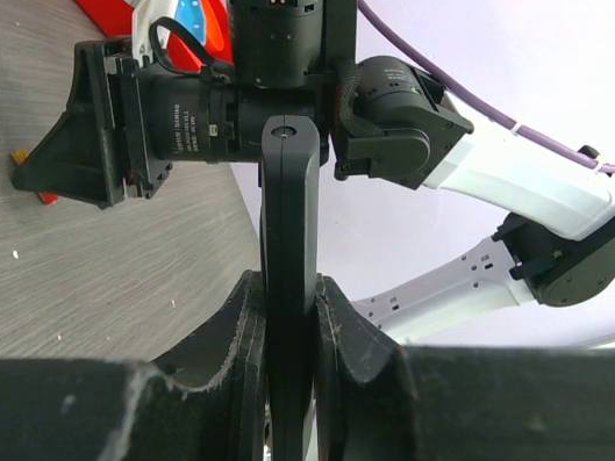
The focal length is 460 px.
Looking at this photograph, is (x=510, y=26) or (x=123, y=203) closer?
(x=123, y=203)

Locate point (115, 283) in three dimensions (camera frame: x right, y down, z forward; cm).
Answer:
(-16.1, 4.5, 37.9)

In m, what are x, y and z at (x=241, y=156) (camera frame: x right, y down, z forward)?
(-0.042, -0.048, 0.291)

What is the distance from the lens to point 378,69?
29.9cm

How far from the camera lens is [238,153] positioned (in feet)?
0.953

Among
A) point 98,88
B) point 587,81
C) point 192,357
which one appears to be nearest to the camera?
point 192,357

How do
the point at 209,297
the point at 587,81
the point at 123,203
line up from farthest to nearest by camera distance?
the point at 587,81 > the point at 209,297 > the point at 123,203

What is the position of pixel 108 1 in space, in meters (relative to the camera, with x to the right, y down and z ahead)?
(-0.205, -0.236, 0.460)

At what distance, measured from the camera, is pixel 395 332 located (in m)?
0.495

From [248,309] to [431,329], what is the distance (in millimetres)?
420

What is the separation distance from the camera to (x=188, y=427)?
4.4 centimetres

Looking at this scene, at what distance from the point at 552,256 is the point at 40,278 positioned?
16.42 inches

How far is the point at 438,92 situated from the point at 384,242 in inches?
20.71

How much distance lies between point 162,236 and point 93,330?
159mm

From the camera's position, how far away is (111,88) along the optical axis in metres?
0.264

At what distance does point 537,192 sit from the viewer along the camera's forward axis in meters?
0.350

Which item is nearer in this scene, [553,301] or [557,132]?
[553,301]

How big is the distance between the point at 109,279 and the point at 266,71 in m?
0.228

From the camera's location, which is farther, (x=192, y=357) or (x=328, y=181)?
(x=328, y=181)

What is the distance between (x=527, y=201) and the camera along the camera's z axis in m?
0.357

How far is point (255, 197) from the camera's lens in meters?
0.809

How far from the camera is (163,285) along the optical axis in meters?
0.452

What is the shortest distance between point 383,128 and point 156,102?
0.457 ft
